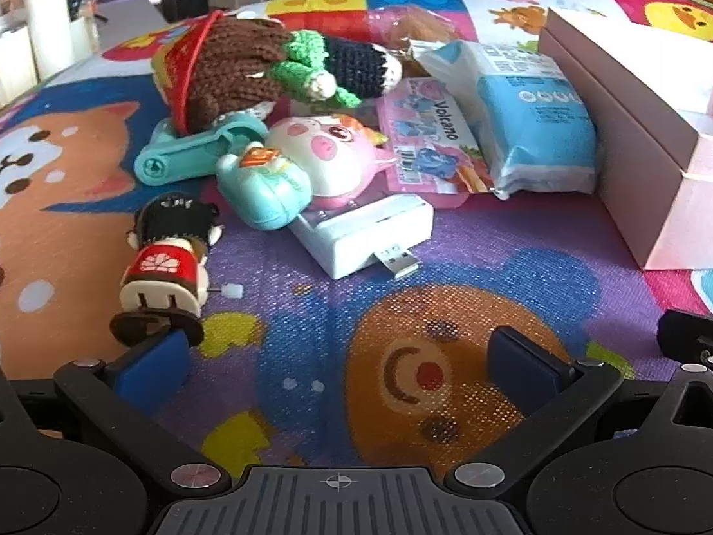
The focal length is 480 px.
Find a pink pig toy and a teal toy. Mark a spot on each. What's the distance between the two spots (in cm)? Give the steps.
Pink pig toy: at (335, 161), depth ≈ 17.7 cm
Teal toy: at (262, 187), depth ≈ 17.1 cm
Offset across the image ≈ 2.8 cm
Depth offset = 17.7 − 17.1 = 0.6 cm
Total distance = √(offset across the image² + depth offset²) = √(2.8² + 0.6²) = 2.9 cm
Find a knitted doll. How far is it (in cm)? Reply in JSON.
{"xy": [265, 70], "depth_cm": 23.5}
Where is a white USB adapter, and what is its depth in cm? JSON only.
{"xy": [368, 232], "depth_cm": 17.7}
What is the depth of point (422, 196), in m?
0.20
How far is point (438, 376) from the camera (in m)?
0.15
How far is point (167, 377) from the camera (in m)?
0.12
